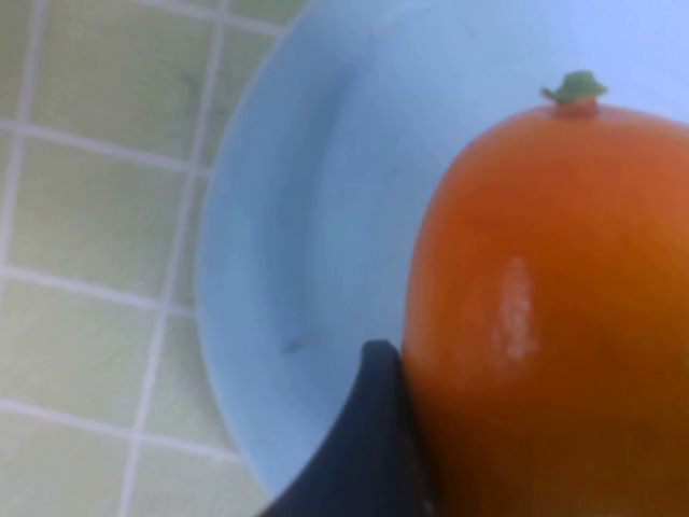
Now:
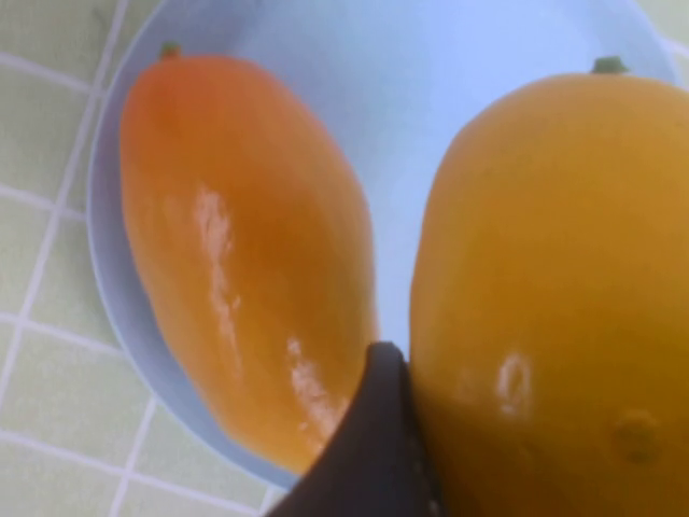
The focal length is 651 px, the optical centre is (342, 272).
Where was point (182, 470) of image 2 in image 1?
out of view
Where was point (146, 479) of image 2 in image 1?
out of view
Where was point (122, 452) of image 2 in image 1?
out of view
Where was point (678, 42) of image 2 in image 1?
out of view
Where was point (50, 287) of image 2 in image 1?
[163, 394]
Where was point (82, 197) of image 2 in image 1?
[189, 291]
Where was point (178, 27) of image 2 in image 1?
[282, 83]
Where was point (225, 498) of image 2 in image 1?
out of view
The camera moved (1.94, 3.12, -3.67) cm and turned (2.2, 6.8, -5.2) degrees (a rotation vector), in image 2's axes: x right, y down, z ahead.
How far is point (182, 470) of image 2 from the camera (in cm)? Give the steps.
In image 1: out of view, so can't triangulate
Depth by eye ~ 22.7 cm
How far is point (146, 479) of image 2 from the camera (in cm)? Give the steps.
In image 1: out of view, so can't triangulate
Depth by eye ~ 22.7 cm
